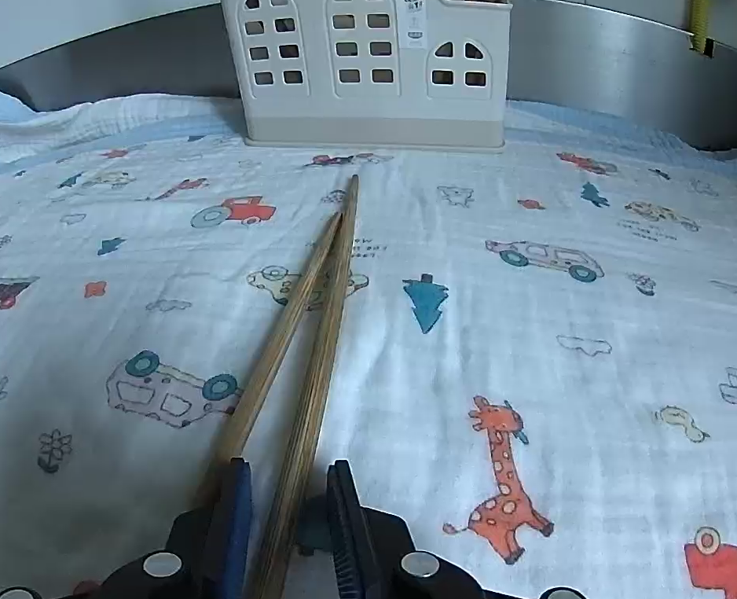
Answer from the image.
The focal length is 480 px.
**Ranking the point at (287, 310) and the point at (526, 255) by distance from the camera, which comes out farther?
[a] the point at (526, 255) [b] the point at (287, 310)**
a

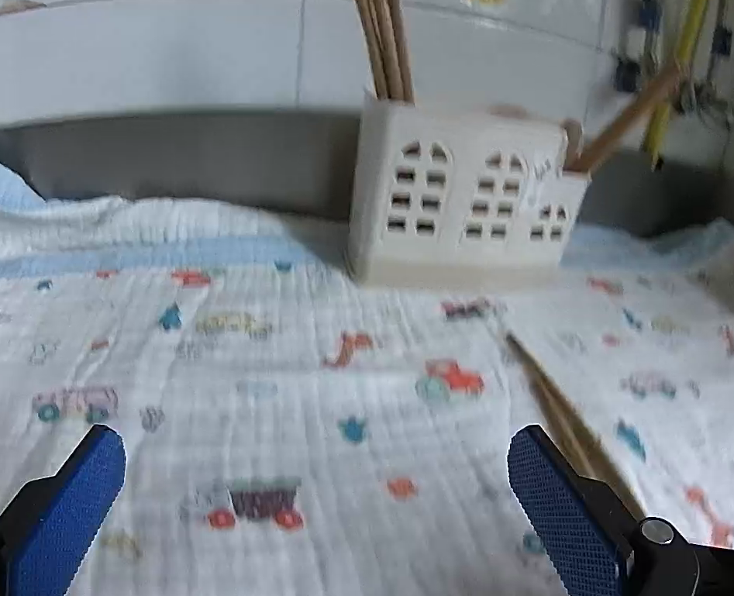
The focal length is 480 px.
**Ranking the point at (679, 98) and the point at (232, 73) by distance from the camera, which comes out farther?
[a] the point at (232, 73) [b] the point at (679, 98)**
b

